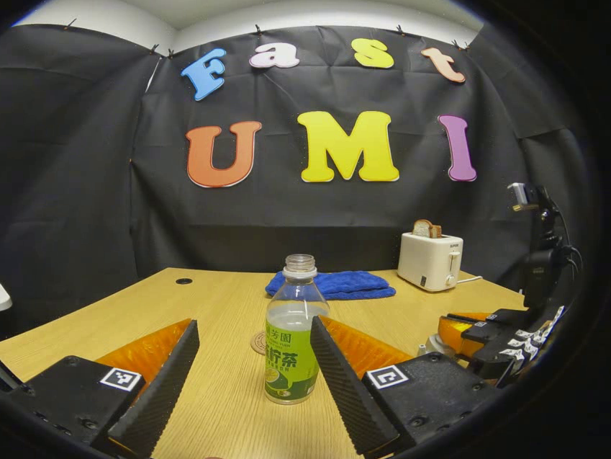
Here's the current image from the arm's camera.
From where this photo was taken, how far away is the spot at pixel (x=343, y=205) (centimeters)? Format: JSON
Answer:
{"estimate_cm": 73.8}
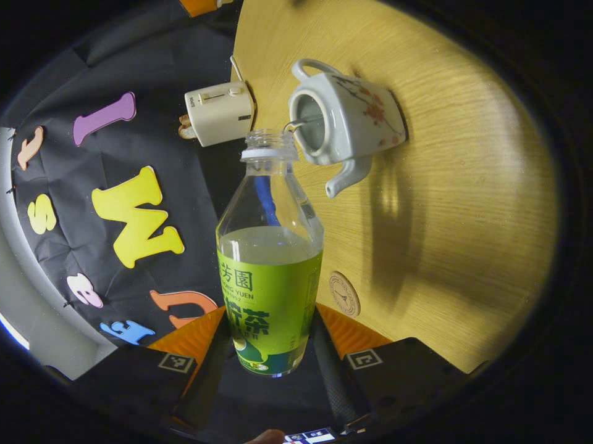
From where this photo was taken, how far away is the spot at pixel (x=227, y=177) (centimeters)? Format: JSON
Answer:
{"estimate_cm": 59.4}
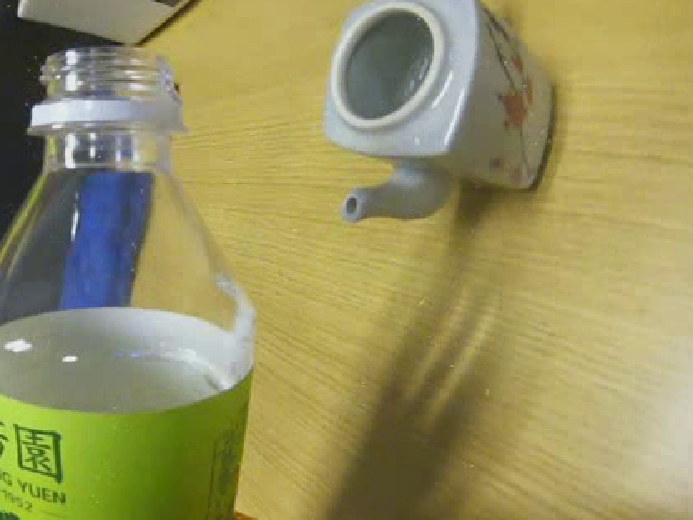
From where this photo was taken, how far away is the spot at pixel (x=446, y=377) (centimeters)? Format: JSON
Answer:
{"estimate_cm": 18.3}
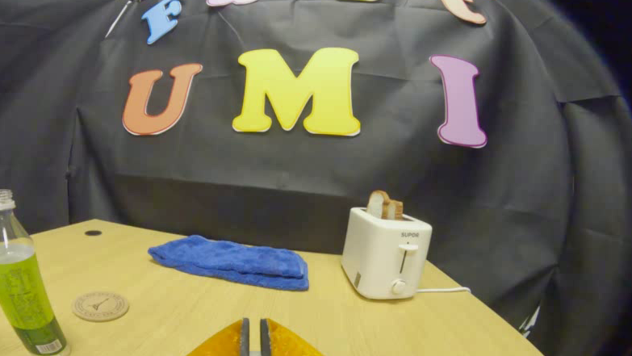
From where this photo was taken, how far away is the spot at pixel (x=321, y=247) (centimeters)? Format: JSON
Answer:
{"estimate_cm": 70.6}
